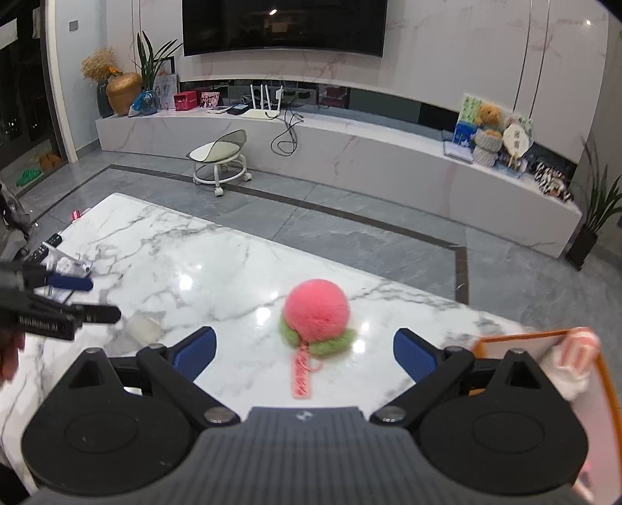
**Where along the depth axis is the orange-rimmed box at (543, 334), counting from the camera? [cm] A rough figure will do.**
That's 25 cm.

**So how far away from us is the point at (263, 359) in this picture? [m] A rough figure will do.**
Around 0.35 m.

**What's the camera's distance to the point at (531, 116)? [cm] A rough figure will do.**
Roughly 101 cm from the viewpoint.

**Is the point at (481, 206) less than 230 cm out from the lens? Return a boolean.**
true

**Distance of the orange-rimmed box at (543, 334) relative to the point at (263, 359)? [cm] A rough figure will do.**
They're about 35 cm apart.

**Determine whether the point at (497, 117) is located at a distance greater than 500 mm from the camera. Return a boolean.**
true

